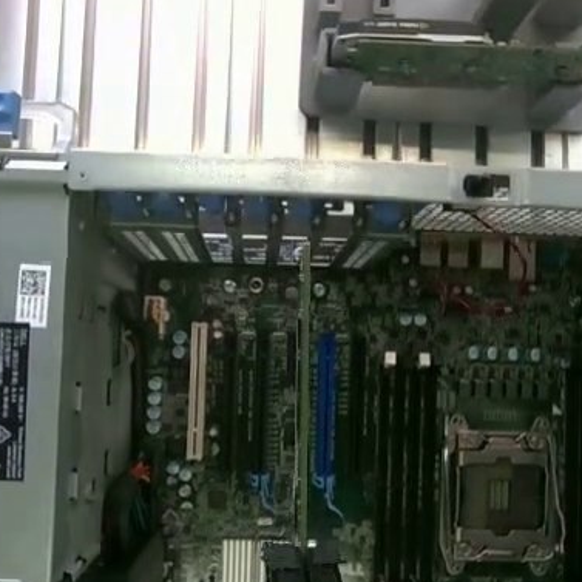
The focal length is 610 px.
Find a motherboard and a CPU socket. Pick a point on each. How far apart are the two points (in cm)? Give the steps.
Motherboard: at (419, 412), depth ≈ 39.4 cm
CPU socket: at (500, 500), depth ≈ 39.0 cm
Gap in the image plane ≈ 7.7 cm
Depth gap = 39.4 - 39.0 = 0.4 cm
Total distance = √(gap in the image plane² + depth gap²) = √(7.7² + 0.4²) = 7.7 cm
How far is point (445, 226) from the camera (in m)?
0.356
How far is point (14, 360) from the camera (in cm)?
24.7
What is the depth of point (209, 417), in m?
0.389
